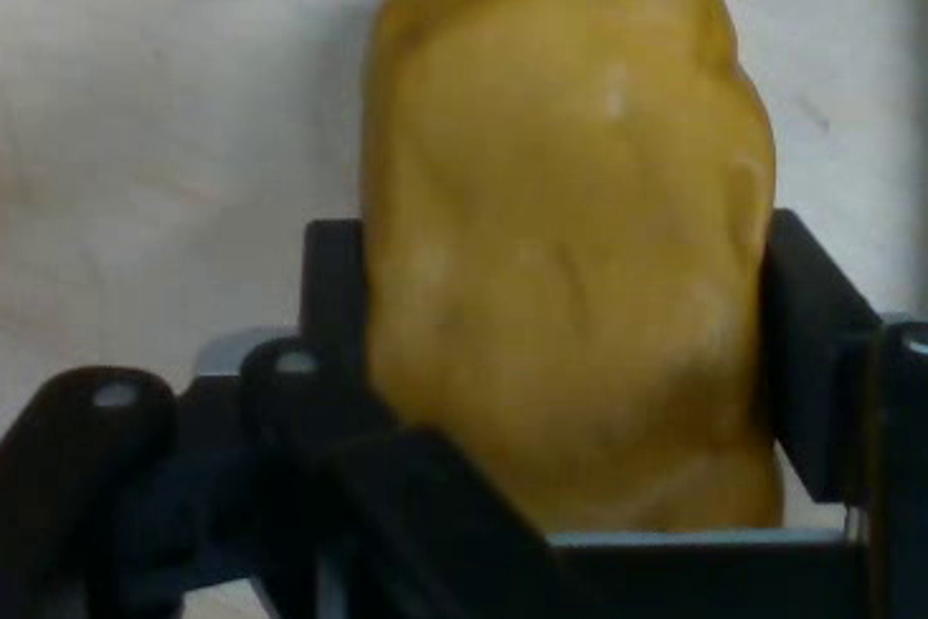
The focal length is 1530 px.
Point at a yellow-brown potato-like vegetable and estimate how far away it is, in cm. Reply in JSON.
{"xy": [569, 145], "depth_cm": 17.2}
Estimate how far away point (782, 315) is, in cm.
16.8
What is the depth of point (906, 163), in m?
0.224
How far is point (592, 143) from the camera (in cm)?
17.2
